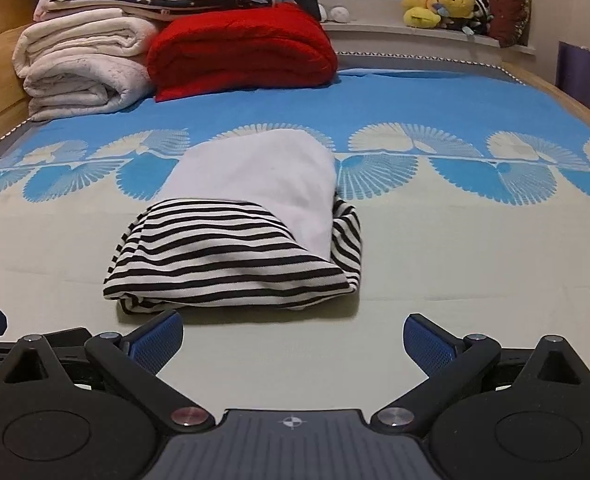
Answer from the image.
Operator: How much more distant from the viewpoint is the spot at pixel [479, 46] than the spot at pixel [199, 258]? Reply in plain English.
Robot: About 85.4 cm.
Operator: What's the depth to the spot at pixel [451, 195]? Reply in plain English.
Robot: Close to 50.1 cm.
Operator: If I drew a straight line from the spot at pixel [522, 265] to the spot at pixel [300, 273], how long would it be? Reply in plain English.
Robot: My estimate is 29.0 cm.
Operator: Which of these is closer to the viewer: the spot at pixel [300, 273] or the spot at pixel [522, 265]? Reply in plain English.
Robot: Closer: the spot at pixel [300, 273]
Operator: Which is closest to the camera between the spot at pixel [553, 41] and the spot at pixel [555, 104]? Reply in plain English.
Robot: That would be the spot at pixel [555, 104].
Operator: Let me check the distance from the spot at pixel [553, 41] to the spot at pixel [451, 195]. Reply in plain English.
Robot: Somewhere around 126.4 cm.
Operator: Straight-line distance, the spot at pixel [555, 104] to the spot at pixel [199, 258]? Reply in plain English.
Robot: Around 119.7 cm, point to point.
